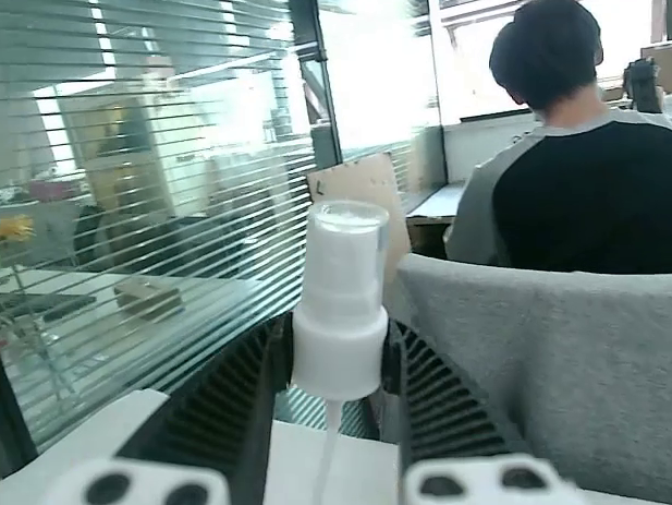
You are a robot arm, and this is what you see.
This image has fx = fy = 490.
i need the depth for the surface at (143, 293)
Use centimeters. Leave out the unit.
92.6
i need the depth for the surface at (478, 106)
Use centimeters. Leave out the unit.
208.3
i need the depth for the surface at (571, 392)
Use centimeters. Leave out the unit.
51.8
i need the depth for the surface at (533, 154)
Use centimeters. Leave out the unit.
88.0
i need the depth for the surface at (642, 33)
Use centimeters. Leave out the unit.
185.8
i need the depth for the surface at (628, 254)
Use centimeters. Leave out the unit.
81.2
